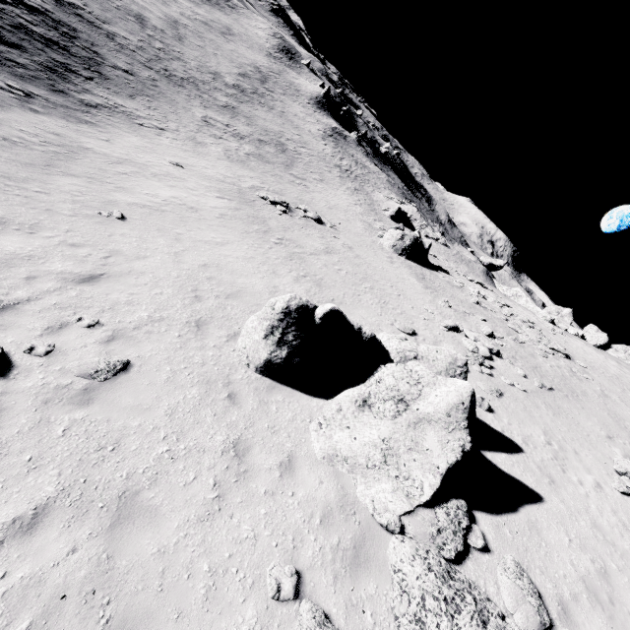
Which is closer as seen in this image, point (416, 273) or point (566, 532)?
point (566, 532)

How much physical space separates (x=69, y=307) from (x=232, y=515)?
647 cm

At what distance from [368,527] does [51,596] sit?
507 cm

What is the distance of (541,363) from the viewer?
708 inches

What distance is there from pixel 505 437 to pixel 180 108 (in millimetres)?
40813

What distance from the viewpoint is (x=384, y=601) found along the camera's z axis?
17.7ft

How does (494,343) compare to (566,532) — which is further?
(494,343)

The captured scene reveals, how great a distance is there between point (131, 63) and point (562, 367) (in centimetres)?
4712

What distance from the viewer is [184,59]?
156 feet

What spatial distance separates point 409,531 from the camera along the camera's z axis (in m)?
6.39

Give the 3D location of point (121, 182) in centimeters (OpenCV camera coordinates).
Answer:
(-949, -650, 1545)

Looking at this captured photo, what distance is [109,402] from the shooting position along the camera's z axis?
6.40 metres

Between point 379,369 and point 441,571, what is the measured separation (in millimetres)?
4354

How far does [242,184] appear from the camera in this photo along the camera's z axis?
1017 inches

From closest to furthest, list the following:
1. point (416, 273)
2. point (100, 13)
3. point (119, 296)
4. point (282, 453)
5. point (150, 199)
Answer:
1. point (282, 453)
2. point (119, 296)
3. point (150, 199)
4. point (416, 273)
5. point (100, 13)

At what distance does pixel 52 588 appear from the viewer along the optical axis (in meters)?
4.12

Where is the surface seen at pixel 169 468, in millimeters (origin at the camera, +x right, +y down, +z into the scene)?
(-2704, 2851, 5867)

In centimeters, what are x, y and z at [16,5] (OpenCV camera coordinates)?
(-2230, -2311, 2352)

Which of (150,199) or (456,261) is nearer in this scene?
(150,199)

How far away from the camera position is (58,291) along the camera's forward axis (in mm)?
8203

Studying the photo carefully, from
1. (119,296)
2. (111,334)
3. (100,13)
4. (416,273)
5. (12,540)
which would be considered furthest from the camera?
(100,13)

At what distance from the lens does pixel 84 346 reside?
285 inches

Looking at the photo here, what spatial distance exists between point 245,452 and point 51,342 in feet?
16.2
